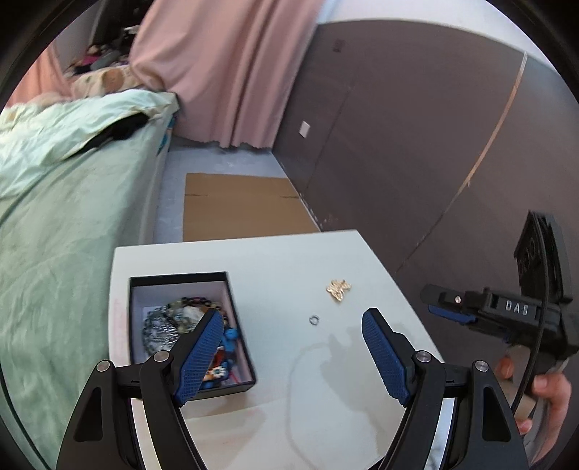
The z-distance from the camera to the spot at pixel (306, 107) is 119 cm.
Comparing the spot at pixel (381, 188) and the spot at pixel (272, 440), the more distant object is the spot at pixel (381, 188).
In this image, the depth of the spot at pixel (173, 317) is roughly 19 cm.
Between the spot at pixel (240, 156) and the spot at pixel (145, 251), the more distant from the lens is the spot at pixel (240, 156).
